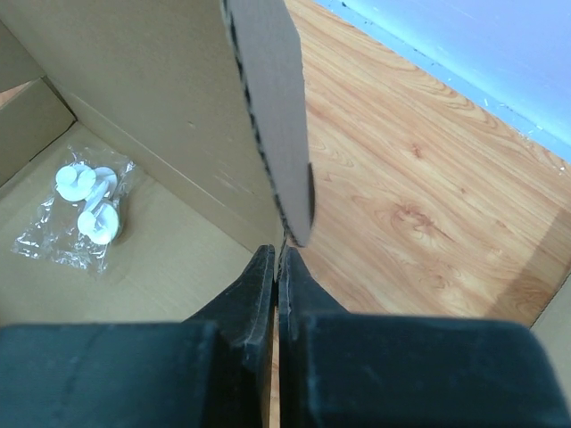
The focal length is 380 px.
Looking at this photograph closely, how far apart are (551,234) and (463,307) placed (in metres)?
0.113

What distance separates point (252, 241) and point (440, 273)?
0.168 metres

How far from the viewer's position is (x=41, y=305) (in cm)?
30.9

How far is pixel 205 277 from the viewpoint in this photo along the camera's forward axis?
1.064 ft

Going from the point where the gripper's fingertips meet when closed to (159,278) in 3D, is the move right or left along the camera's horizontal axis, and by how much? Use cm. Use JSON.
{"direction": "left", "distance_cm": 9.7}

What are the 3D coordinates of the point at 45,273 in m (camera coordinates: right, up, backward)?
(-0.204, -0.050, -0.318)

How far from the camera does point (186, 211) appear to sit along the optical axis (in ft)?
1.128

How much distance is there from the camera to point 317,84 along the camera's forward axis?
39.7cm

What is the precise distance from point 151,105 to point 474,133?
32.4 centimetres

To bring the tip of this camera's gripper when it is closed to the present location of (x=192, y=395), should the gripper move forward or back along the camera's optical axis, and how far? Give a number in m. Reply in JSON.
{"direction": "back", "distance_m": 0.118}

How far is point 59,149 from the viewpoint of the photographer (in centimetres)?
35.8

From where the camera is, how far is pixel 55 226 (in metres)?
0.332

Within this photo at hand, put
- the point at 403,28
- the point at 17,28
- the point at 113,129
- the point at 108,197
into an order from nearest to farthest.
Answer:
1. the point at 17,28
2. the point at 113,129
3. the point at 108,197
4. the point at 403,28

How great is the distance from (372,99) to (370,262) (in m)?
0.172

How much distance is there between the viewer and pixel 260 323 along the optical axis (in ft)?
0.259

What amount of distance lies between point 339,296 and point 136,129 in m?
0.205

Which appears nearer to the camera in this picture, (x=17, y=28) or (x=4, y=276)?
(x=17, y=28)

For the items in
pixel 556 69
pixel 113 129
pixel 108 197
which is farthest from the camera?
pixel 556 69

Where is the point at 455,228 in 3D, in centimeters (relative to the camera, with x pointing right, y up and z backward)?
(15.4, -1.3, -35.1)

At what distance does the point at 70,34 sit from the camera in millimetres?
189

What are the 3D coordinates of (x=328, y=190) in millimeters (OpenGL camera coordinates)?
(40, 22, -358)

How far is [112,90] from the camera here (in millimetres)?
216

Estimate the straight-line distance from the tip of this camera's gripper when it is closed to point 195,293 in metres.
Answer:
0.188

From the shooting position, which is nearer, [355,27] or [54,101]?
[54,101]

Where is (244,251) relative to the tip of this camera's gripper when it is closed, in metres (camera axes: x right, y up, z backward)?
(-0.025, -0.016, -0.183)

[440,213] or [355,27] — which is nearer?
[440,213]

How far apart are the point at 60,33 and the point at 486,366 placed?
0.794 ft
